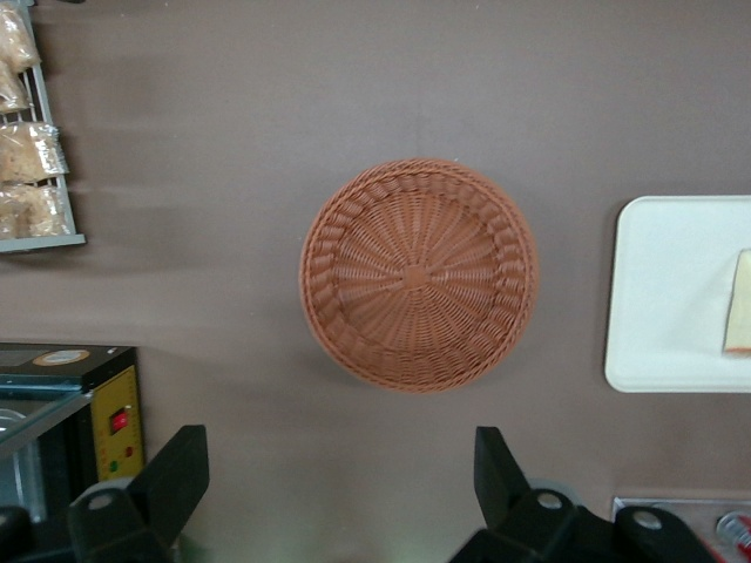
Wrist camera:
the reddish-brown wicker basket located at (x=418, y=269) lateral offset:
6.6 centimeters to the right.
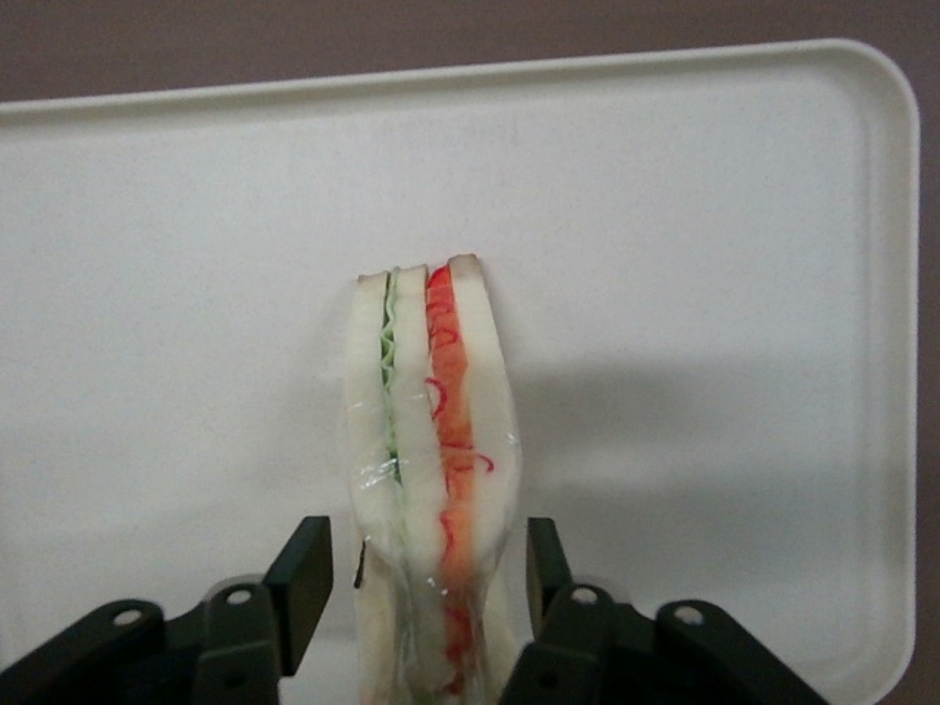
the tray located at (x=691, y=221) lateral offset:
9.5 centimeters to the right.
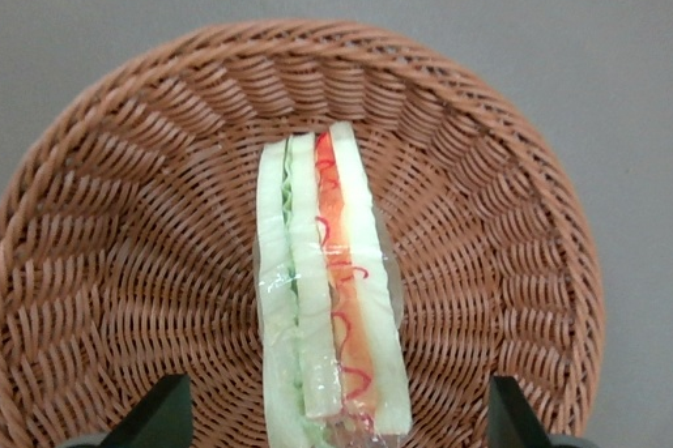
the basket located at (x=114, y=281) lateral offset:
12.9 centimeters to the left.
